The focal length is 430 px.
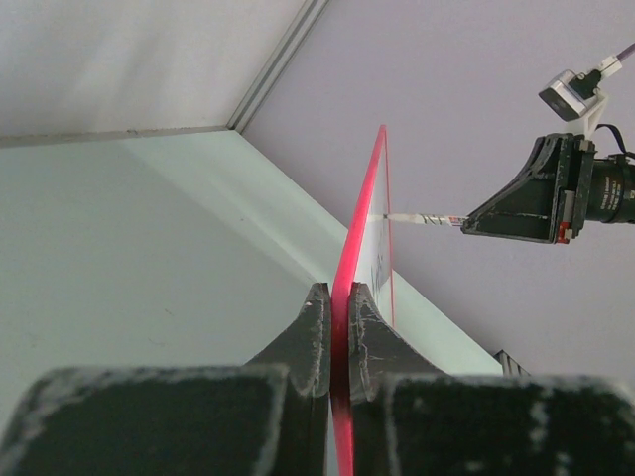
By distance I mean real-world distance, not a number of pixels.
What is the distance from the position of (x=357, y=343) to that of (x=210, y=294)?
404mm

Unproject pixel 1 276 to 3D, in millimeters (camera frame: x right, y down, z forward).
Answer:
(-246, 30, 349)

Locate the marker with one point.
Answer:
(426, 219)

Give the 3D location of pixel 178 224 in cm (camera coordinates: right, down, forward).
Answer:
(-16.9, -1.7, 53.4)

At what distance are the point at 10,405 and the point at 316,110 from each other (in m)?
0.700

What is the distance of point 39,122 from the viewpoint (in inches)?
20.03

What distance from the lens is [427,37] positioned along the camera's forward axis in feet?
2.474

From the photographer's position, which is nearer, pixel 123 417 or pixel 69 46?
pixel 123 417

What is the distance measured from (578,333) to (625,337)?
0.269 feet

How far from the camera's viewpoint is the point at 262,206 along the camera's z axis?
699 millimetres

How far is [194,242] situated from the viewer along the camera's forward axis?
1.728ft

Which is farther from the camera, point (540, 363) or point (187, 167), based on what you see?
point (540, 363)

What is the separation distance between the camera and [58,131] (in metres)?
0.540

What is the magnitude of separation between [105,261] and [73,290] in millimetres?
50

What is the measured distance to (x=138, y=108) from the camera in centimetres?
63.3

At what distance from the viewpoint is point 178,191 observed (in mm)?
584

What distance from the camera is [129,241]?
46.0 cm

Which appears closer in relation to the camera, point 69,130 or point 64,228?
point 64,228
